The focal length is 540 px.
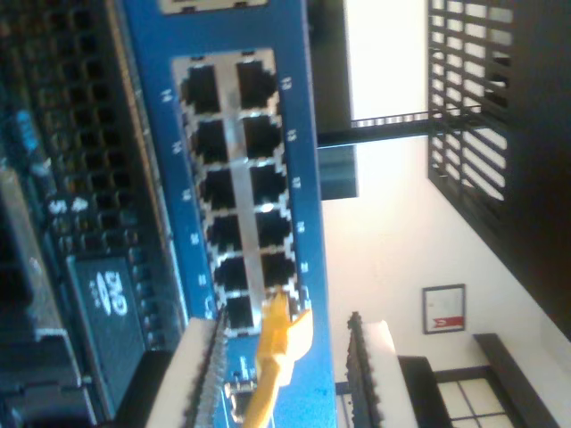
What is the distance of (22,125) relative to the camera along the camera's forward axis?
0.426ft

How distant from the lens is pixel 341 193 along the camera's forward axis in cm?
314.8

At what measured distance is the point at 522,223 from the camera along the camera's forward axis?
1.237 ft

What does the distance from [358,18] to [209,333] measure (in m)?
2.75

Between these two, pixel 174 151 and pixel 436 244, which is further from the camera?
pixel 436 244

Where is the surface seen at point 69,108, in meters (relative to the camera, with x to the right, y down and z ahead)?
(-0.053, -0.025, 0.131)

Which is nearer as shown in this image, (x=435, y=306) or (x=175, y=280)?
(x=175, y=280)

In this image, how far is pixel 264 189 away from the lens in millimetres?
156

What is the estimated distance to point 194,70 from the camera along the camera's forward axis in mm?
140

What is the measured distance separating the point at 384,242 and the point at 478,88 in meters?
3.03

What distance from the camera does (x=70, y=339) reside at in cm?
15.6

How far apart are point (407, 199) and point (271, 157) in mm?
3193

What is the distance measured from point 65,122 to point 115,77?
16 millimetres

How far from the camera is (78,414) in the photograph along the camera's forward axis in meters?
0.17

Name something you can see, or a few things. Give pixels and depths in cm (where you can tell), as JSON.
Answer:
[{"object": "blue network switch", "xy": [303, 223], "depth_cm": 16.0}, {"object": "yellow cable", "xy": [272, 357]}]

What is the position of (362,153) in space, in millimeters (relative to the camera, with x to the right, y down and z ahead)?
(404, -332, 3109)

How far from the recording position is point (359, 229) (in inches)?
131.67

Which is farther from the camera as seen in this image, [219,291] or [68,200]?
[219,291]
